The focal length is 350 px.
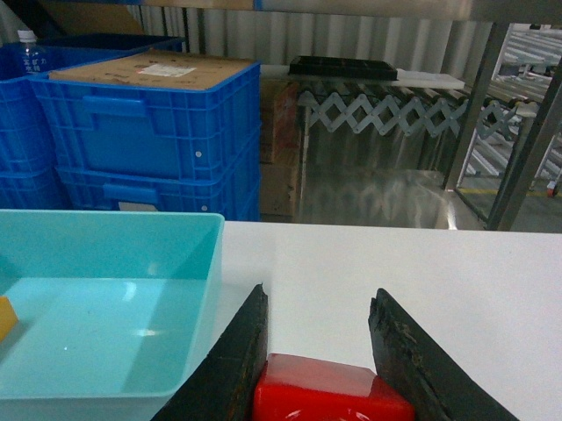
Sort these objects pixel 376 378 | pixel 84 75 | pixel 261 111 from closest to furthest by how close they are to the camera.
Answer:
pixel 376 378 → pixel 84 75 → pixel 261 111

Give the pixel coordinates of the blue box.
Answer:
(115, 238)

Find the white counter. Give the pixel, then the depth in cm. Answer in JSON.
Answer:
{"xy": [421, 273], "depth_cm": 52.1}

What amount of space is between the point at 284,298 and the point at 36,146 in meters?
0.53

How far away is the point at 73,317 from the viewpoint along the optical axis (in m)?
0.41

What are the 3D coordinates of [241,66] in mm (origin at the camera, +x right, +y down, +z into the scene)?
(-97, -353, 805)

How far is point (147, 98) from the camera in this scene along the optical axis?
560 mm

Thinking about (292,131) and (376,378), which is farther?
(292,131)

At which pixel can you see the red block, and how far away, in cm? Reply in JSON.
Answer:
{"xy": [329, 396], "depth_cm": 6.9}

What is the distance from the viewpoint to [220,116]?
611 millimetres

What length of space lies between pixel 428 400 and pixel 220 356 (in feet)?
0.13

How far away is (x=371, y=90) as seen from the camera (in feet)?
4.75

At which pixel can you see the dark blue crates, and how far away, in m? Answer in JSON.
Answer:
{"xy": [150, 132], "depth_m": 0.592}

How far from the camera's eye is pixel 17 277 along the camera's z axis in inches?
18.24

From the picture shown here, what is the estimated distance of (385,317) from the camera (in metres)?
0.09

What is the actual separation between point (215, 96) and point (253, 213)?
1.392 ft

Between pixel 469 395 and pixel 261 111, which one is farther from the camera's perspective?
pixel 261 111

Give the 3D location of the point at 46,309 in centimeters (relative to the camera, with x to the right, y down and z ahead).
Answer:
(-28.3, 10.7, 42.1)

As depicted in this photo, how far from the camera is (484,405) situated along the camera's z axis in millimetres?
63

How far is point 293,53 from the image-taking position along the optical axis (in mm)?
1932

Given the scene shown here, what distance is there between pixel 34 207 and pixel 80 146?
6.10 inches
